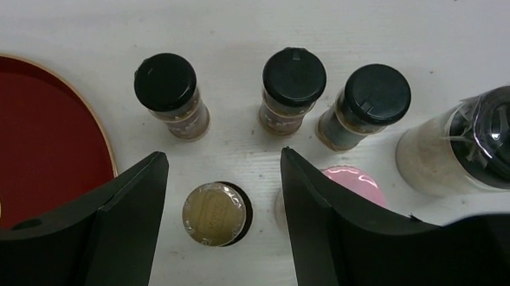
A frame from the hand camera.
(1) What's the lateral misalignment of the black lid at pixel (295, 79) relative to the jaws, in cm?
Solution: 4.5cm right
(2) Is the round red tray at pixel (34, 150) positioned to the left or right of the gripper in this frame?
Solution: left
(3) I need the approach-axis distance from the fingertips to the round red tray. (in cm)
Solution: around 9.7cm
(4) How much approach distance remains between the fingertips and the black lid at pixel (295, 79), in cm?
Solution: around 7.6cm
